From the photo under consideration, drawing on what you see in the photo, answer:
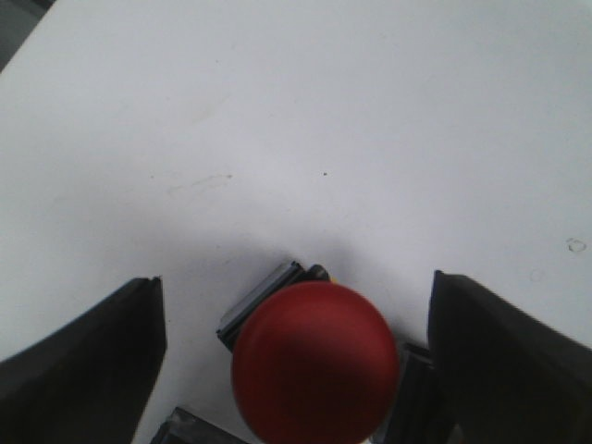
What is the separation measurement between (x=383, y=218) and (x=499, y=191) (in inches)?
2.13

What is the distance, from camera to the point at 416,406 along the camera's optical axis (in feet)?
0.489

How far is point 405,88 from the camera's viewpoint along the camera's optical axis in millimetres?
195

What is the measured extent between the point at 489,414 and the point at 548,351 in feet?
0.067

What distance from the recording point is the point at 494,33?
205 mm

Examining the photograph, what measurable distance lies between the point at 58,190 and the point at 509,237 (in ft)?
0.598

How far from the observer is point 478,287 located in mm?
104

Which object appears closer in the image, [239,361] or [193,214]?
[239,361]

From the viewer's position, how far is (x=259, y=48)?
0.186m

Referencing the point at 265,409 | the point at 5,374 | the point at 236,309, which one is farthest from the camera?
the point at 236,309

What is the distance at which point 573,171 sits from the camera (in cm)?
20.5

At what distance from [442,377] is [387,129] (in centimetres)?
11.1

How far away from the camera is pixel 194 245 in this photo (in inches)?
6.86

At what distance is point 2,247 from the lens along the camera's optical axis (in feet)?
0.534

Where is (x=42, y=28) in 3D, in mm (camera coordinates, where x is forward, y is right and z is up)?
(173, -96, 66)

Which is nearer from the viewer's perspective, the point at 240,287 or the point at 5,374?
the point at 5,374

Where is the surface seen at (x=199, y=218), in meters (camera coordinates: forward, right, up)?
(0.175, -0.038, -0.007)

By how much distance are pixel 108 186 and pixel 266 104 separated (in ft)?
0.225

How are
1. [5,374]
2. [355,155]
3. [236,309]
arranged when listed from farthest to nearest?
1. [355,155]
2. [236,309]
3. [5,374]

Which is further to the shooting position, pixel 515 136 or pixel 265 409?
pixel 515 136

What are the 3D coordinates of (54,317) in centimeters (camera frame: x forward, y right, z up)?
(16.3, -8.7, -4.1)

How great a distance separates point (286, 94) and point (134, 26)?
6.4cm

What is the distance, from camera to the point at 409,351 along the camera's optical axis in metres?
0.163
